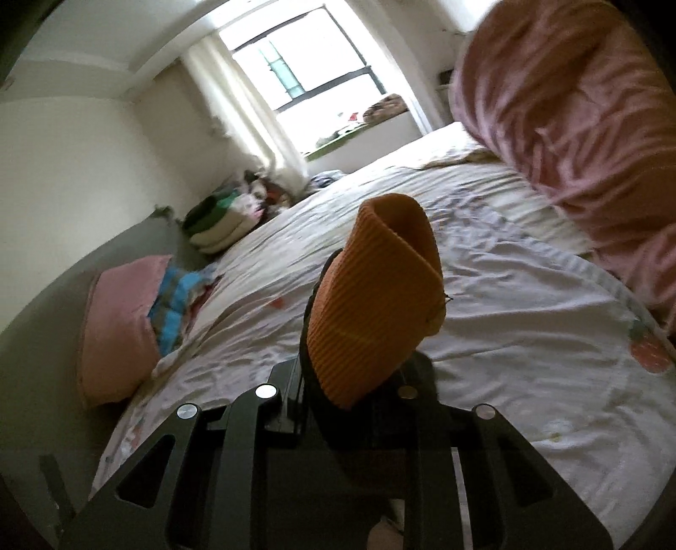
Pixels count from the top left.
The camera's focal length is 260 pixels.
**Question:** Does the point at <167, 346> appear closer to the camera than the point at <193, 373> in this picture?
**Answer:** no

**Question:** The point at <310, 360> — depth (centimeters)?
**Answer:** 7.8 cm

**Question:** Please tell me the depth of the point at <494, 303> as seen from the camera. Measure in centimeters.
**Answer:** 28.8 cm

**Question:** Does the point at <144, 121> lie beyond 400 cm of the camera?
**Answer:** no

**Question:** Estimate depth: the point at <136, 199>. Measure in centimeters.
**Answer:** 158.5 cm

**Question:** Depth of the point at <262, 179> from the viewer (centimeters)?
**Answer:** 234.0 cm

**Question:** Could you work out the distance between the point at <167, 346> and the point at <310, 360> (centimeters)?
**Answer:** 84.1 cm

